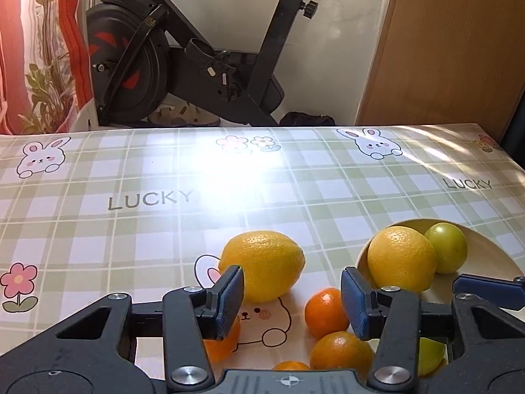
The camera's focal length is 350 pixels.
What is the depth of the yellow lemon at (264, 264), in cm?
25.7
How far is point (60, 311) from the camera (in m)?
0.216
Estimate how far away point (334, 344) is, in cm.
20.4
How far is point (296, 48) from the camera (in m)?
1.222
